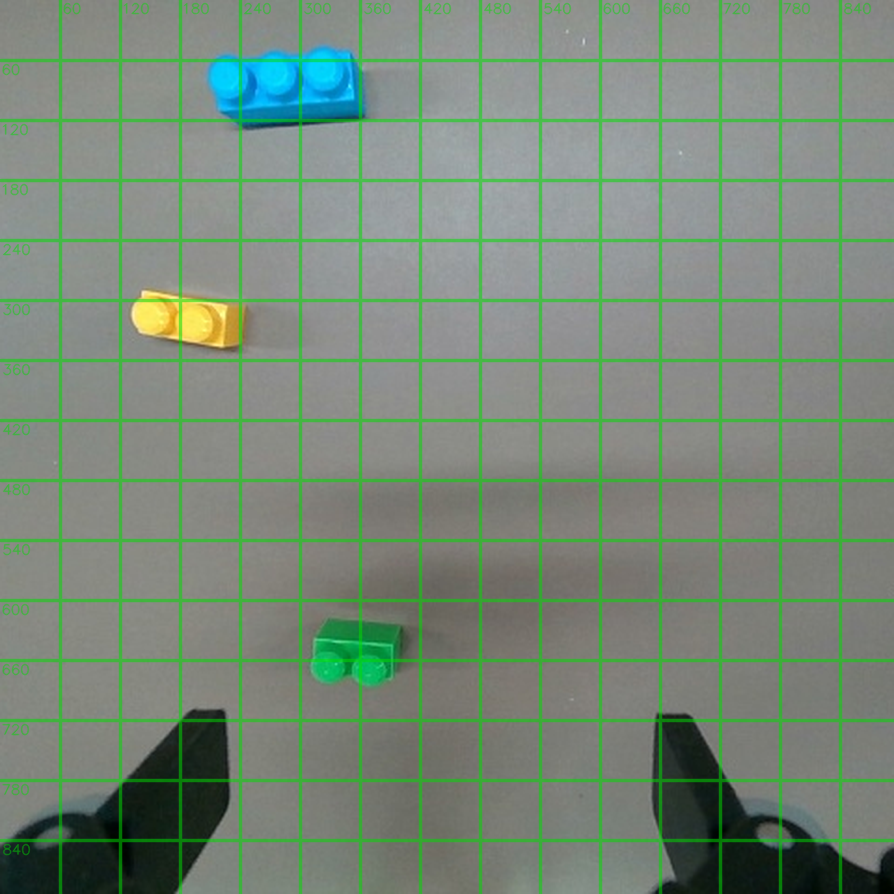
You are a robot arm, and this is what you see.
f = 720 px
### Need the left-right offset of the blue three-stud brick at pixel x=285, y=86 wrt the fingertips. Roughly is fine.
left by 124 millimetres

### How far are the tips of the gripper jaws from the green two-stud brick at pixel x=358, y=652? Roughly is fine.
409 millimetres

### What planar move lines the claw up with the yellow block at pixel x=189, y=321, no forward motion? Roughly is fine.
left by 200 millimetres; up by 125 millimetres

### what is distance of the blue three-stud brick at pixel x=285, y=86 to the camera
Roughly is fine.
470 millimetres

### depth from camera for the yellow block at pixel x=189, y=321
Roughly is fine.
502 millimetres

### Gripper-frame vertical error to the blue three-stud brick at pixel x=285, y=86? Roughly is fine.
up by 276 millimetres

